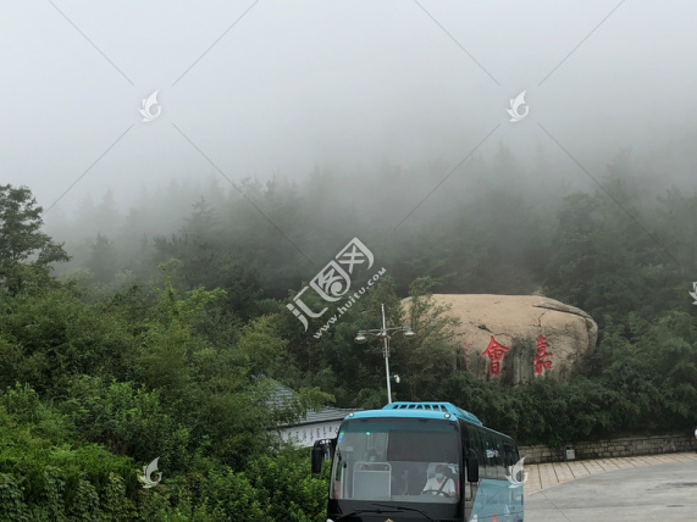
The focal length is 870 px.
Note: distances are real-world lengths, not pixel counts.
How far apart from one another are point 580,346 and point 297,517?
31.4m

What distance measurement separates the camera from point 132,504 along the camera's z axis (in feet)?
43.1

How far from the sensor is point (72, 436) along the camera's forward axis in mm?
15208

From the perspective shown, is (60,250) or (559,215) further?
(559,215)

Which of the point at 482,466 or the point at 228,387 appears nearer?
the point at 482,466

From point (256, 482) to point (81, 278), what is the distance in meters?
26.4

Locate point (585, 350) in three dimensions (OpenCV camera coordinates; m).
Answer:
(12.48, 4.75, 45.75)

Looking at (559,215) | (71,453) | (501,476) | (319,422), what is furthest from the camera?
(559,215)

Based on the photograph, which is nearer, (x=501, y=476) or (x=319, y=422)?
(x=501, y=476)

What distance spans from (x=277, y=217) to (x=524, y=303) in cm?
2950

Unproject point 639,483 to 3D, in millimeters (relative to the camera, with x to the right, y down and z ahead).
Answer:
(9885, 7592, 29416)

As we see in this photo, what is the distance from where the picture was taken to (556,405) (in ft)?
136

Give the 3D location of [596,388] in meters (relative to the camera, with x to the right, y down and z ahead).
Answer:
(12.35, 6.38, 43.20)

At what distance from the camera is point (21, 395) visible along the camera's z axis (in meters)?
16.1

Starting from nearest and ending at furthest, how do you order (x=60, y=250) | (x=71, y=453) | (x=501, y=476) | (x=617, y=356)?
(x=71, y=453) → (x=501, y=476) → (x=60, y=250) → (x=617, y=356)

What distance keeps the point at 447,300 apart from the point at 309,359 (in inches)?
325

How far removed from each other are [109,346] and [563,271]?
5121 cm

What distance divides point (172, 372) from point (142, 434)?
2758mm

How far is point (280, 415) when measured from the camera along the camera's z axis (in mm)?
20298

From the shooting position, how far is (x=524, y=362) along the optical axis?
141 ft

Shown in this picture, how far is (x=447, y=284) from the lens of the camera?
216 ft

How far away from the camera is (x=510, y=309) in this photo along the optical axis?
1751 inches

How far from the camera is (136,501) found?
13.4 metres
